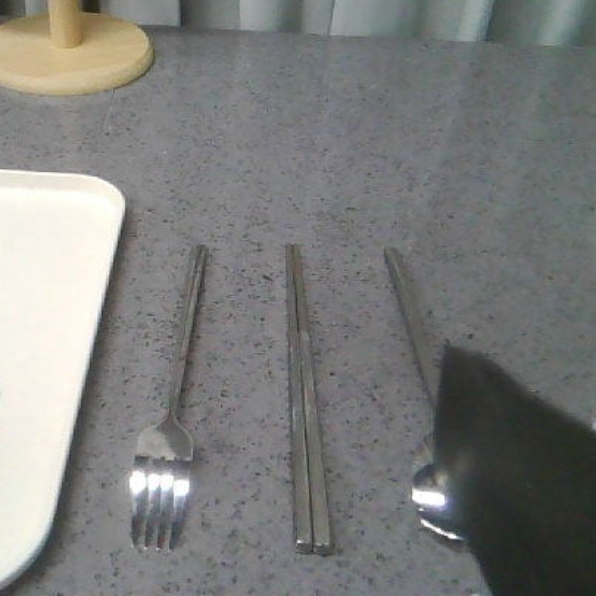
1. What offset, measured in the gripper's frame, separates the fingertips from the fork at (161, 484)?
0.019 m left, 0.135 m down and 0.146 m forward
